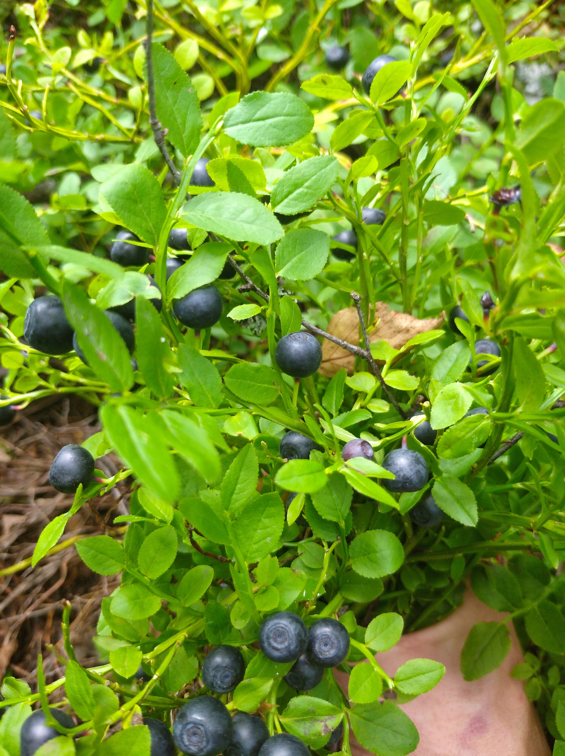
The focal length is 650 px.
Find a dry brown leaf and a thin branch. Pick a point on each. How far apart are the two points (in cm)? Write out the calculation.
Dry brown leaf: at (383, 332), depth ≈ 14.9 cm
Thin branch: at (371, 357), depth ≈ 12.7 cm
Offset in the image plane ≈ 0.9 cm
Depth offset = 14.9 - 12.7 = 2.2 cm
Straight-line distance = √(offset in the image plane² + depth offset²) = √(0.9² + 2.2²) = 2.4 cm
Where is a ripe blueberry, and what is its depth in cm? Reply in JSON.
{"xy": [119, 327], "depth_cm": 10.3}
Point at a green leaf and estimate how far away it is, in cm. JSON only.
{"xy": [175, 101], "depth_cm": 10.8}
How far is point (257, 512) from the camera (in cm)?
11.3
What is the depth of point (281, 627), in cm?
11.2
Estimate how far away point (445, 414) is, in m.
0.112
